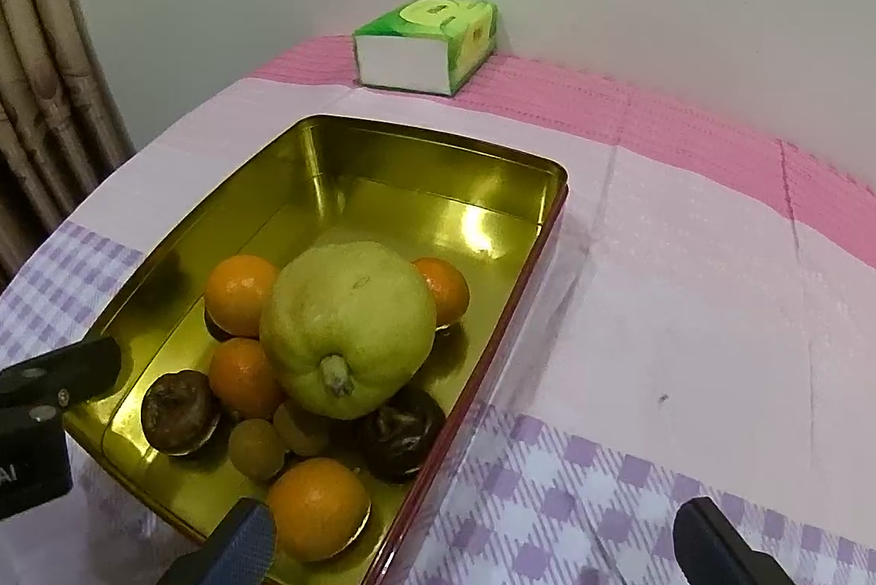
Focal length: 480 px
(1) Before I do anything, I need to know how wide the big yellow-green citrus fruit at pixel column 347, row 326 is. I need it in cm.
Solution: 5.8 centimeters
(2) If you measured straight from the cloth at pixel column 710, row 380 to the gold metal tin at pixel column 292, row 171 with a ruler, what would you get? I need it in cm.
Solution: 27.2 centimeters
